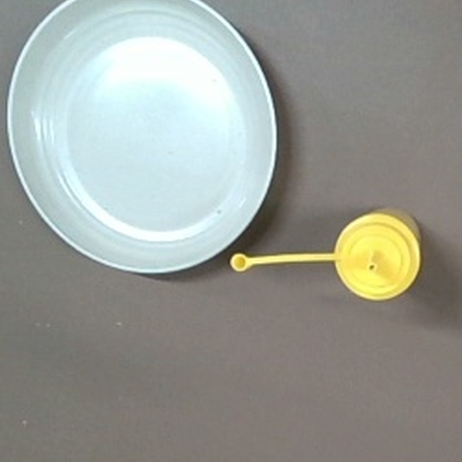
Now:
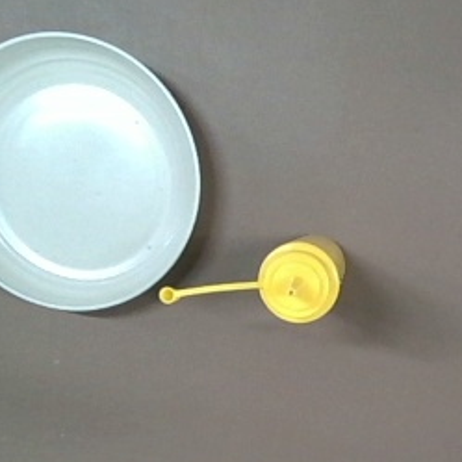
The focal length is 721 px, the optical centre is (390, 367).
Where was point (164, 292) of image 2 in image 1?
[236, 259]
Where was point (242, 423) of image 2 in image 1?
[302, 399]
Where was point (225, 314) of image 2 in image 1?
[295, 285]
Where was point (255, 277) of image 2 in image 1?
[331, 249]
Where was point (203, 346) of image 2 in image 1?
[268, 316]
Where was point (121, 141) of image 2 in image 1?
[197, 100]
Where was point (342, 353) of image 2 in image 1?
[411, 333]
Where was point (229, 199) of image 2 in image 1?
[304, 165]
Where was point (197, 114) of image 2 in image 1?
[277, 74]
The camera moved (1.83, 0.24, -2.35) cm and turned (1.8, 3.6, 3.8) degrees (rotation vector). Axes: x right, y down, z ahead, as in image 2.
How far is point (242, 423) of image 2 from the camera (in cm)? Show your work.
In image 1: (302, 399)
Lens distortion: small
With the camera's turn undone = (302, 399) rotated by (-1.8, -3.6, -3.8) degrees = (259, 429)
Shift in x = 259 − 242 = 17 px
Pixels from centre = 259 − 390 = -131 px
Depth = (focal length × move right − pixels from centre × move ahead) ÷ shift = (721 × 1.83 − (-131) × (-2.35)) ÷ 17 = (1319.43 − 307.85) ÷ 17 = 1011.58 ÷ 17 = 59.5 cm
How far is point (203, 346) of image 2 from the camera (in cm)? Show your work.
In image 1: (268, 316)
Lens distortion: small
With the camera's turn undone = (268, 316) rotated by (-1.8, -3.6, -3.8) degrees = (219, 348)
Shift in x = 219 − 203 = 16 px
Pixels from centre = 219 − 390 = -171 px
Depth = (focal length × move right − pixels from centre × move ahead) ÷ shift = (721 × 1.83 − (-171) × (-2.35)) ÷ 16 = (1319.43 − 401.85) ÷ 16 = 917.58 ÷ 16 = 57.3 cm
